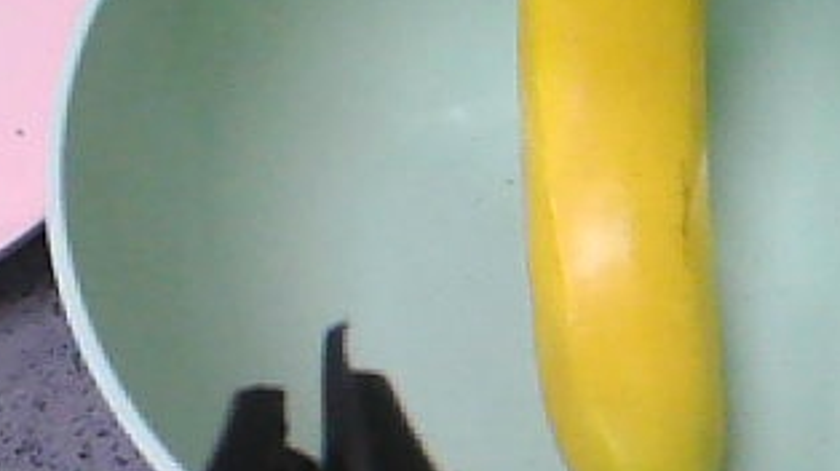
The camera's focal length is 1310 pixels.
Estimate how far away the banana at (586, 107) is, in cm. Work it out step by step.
Actual size: about 3.8 cm
Opposite edges: (523, 110), (705, 103)
Apparent size = sqrt((705 - 523)^2 + (110 - 103)^2) = 182 px
Depth = focal length * actual size / apparent size = 1310 * 3.8 / 182 = 27.4 cm
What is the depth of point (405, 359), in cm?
30.3
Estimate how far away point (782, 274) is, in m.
0.301
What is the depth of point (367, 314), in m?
0.308
